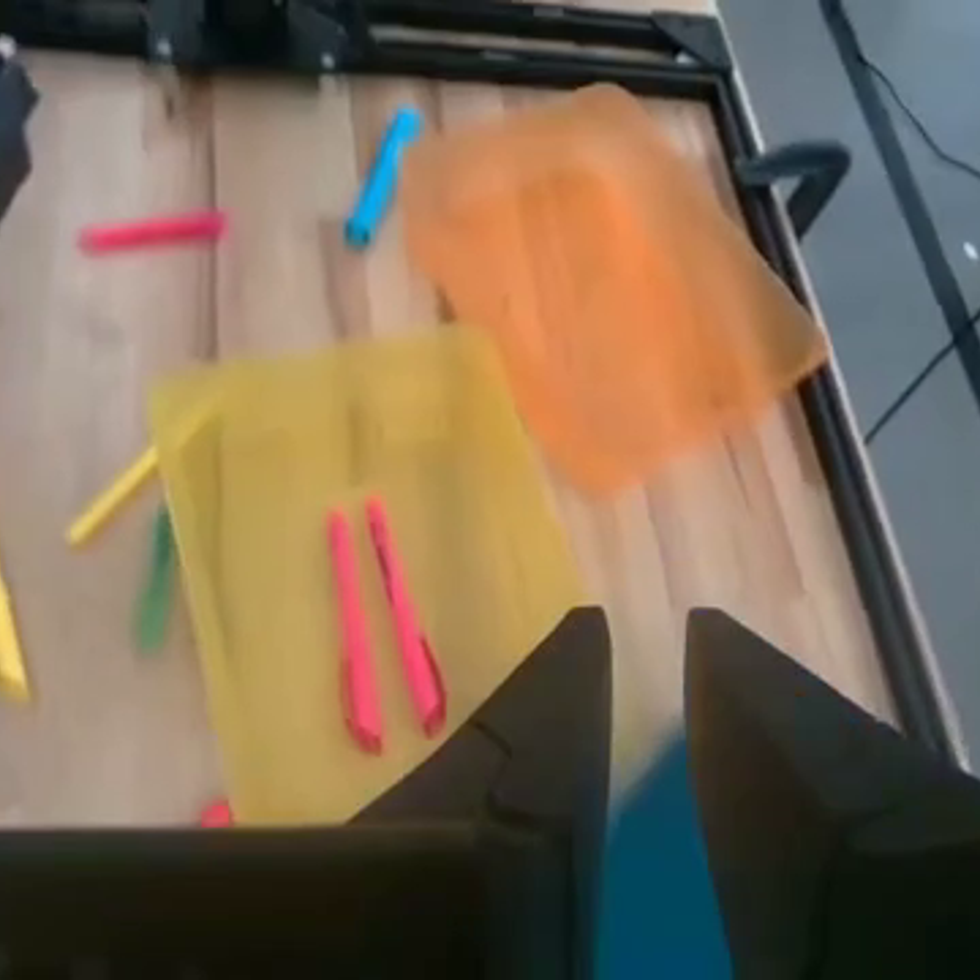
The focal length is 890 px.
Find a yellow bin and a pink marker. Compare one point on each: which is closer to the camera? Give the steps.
Yellow bin: at (379, 417), depth ≈ 54.2 cm
Pink marker: at (409, 638), depth ≈ 48.5 cm
Comparison: 48.5 < 54.2
Answer: pink marker
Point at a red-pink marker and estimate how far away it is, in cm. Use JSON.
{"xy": [200, 227], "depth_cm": 56.6}
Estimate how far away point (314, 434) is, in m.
0.529
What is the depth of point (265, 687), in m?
0.463
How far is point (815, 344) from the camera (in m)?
0.571
